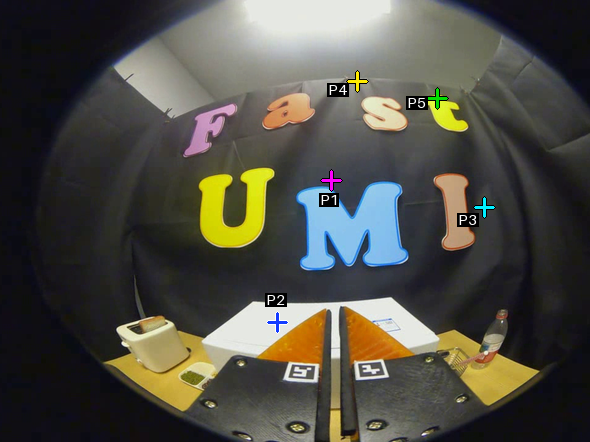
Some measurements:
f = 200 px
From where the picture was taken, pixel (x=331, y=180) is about 623 mm away.
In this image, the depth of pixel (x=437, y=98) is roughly 600 mm.
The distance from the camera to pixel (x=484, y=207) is 476 mm.
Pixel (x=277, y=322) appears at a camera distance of 375 mm.
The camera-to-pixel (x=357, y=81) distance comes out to 716 mm.
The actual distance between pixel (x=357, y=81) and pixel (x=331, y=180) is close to 673 mm.
